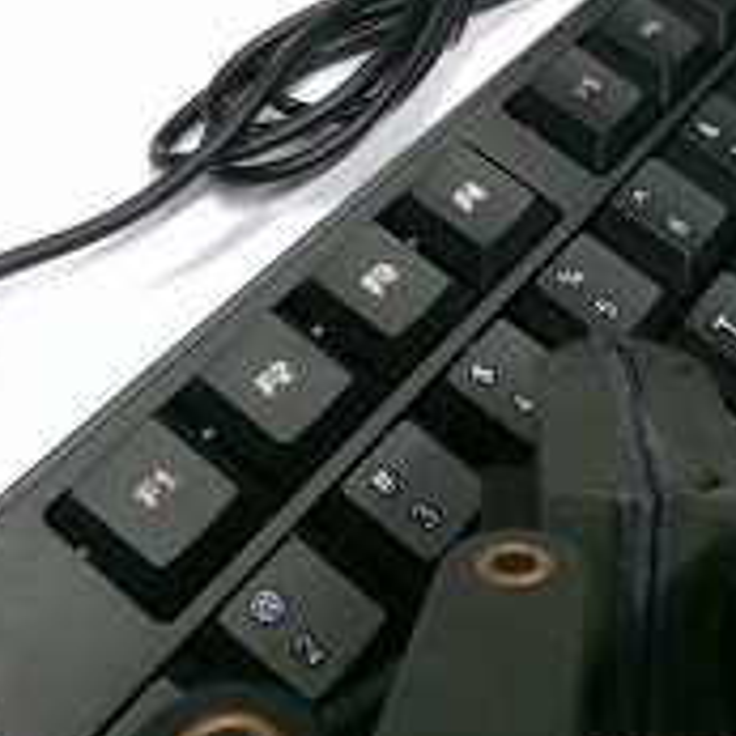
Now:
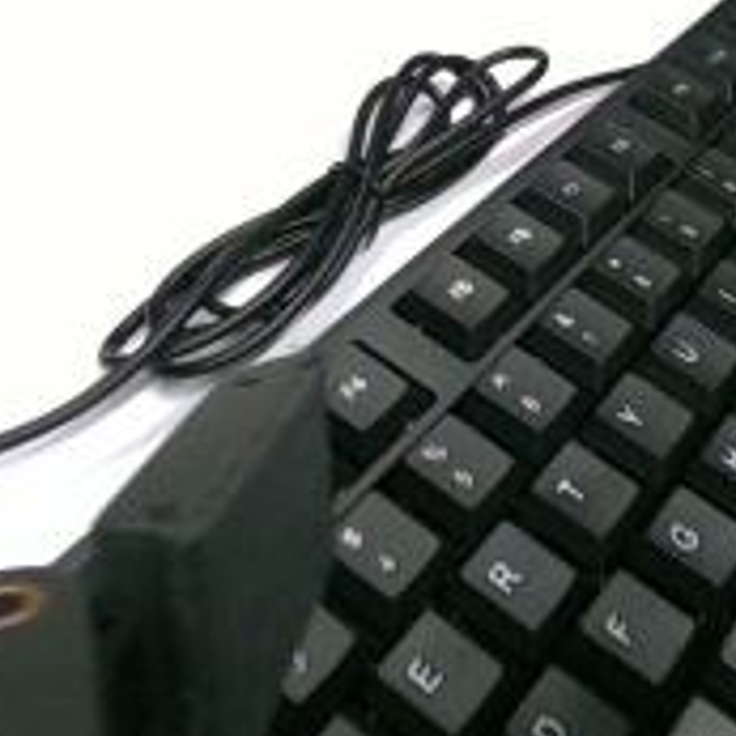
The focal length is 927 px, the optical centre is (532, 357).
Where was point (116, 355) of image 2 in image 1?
[170, 153]
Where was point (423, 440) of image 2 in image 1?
[554, 261]
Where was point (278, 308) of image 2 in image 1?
[360, 106]
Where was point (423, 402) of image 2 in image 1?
[550, 217]
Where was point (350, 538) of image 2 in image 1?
[479, 372]
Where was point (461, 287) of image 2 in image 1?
[588, 85]
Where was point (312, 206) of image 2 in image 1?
out of view
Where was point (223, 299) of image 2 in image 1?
[293, 94]
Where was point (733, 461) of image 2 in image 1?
out of view
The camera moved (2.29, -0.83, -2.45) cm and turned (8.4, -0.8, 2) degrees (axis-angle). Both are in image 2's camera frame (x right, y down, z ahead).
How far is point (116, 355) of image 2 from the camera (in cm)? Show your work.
Match in image 1: (170, 153)
Lens distortion: small
With the camera's turn undone = (170, 153) rotated by (-8.4, 0.8, -2) degrees = (188, 305)
Parallax in x = 188 − 116 = 72 px
Pixels from centre = 188 − 532 = -344 px
Depth = (focal length × move right − pixels from centre × move ahead) ÷ parallax = (927 × 2.29 − (-344) × (-2.45)) ÷ 72 = (2122.83 − 842.8) ÷ 72 = 1280.03 ÷ 72 = 17.8 cm
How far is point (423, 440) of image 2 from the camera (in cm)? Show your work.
Match in image 1: (554, 261)
Lens distortion: small
With the camera's turn undone = (554, 261) rotated by (-8.4, 0.8, -2) degrees = (566, 396)
Parallax in x = 566 − 423 = 143 px
Pixels from centre = 566 − 532 = 34 px
Depth = (focal length × move right − pixels from centre × move ahead) ÷ parallax = (927 × 2.29 − 34 × (-2.45)) ÷ 143 = (2122.83 − (-83.3)) ÷ 143 = 2206.13 ÷ 143 = 15.4 cm
